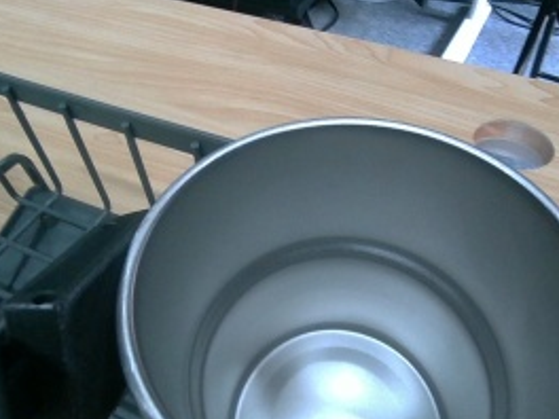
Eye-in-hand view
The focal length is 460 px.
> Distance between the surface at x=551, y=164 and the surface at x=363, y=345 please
about 9.2 in
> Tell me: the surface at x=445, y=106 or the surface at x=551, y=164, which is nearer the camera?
the surface at x=551, y=164
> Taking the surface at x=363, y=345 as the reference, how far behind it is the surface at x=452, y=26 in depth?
about 60.1 in
